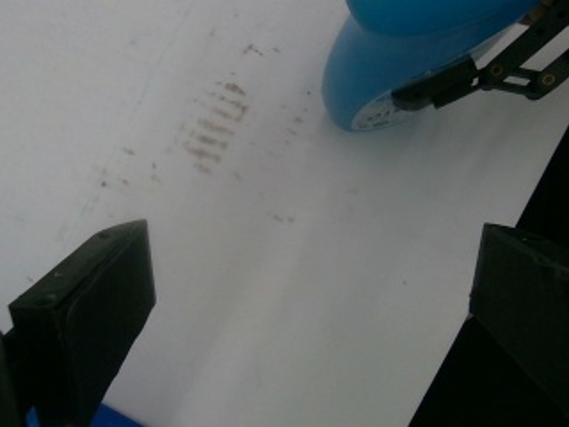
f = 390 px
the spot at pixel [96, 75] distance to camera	29.5 cm
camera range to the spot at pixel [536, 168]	30.1 cm
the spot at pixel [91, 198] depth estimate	29.4 cm
